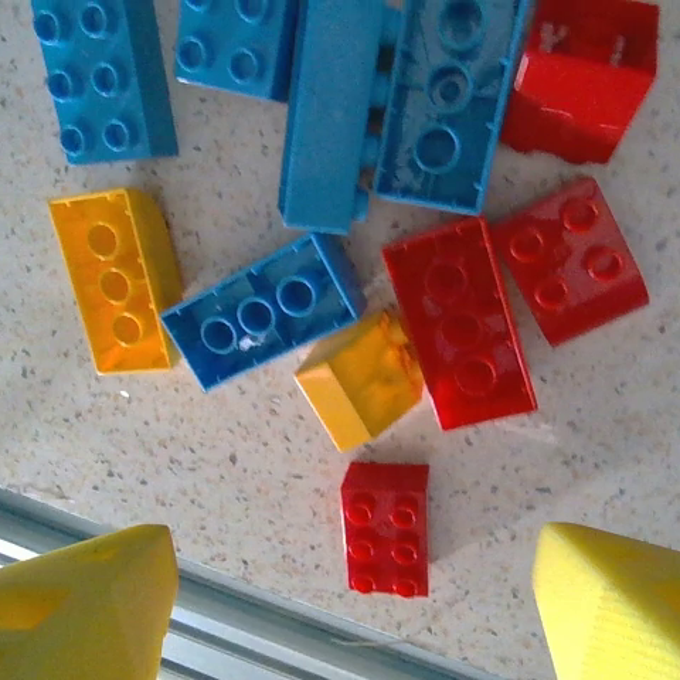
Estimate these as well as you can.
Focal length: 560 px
1. In pixel coordinates, is x of the blue lego seen at (98,43) minus x of the blue brick seen at (296,296) positive or negative?
Negative
2. If a scanner moves across this frame left to right, which of the blue lego seen at (98,43) or the small red lego seen at (386,496) gets scanned earlier?
The blue lego
3. Suppose the image is rotated 180 degrees. Which of the blue lego seen at (98,43) or the blue brick seen at (296,296) would end up nearer the top edge?
The blue brick
